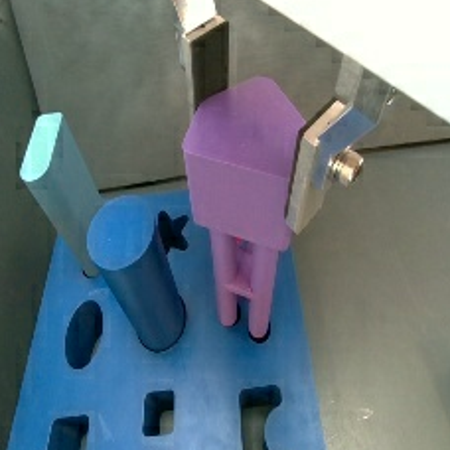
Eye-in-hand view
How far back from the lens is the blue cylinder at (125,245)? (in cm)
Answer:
17.7 cm
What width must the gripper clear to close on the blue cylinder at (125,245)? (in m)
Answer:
0.040 m
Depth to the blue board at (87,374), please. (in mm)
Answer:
247 mm
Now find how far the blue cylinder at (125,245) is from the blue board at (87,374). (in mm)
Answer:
120 mm
